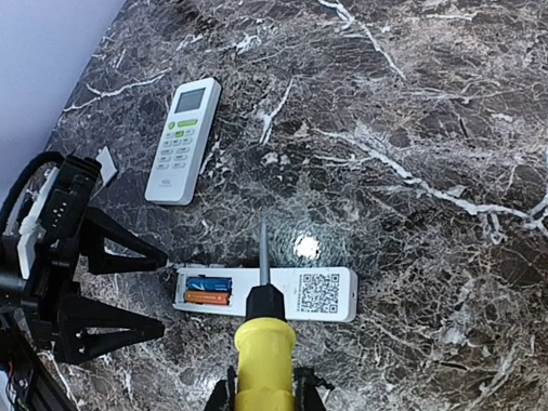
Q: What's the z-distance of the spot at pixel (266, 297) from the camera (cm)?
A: 11.6
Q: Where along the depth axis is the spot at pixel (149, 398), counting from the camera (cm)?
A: 29.6
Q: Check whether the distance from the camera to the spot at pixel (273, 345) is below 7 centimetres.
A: no
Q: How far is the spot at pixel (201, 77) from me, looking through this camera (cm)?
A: 40.4
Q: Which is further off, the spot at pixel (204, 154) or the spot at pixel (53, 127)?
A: spot at pixel (53, 127)
